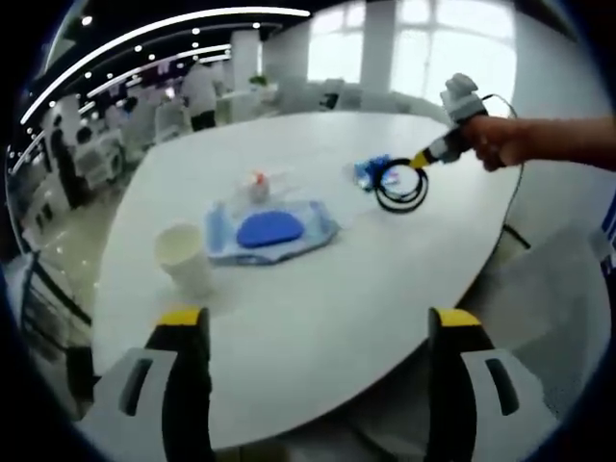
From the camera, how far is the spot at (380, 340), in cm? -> The depth is 20.7 cm.
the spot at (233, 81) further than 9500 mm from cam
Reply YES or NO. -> NO
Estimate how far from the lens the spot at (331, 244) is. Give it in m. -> Depth: 0.324 m.
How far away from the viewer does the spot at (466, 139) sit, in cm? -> It's about 21.7 cm away.
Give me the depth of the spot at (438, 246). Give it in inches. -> Approximately 12.9 in.
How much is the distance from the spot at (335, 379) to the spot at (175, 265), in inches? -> Best guess: 8.3 in.
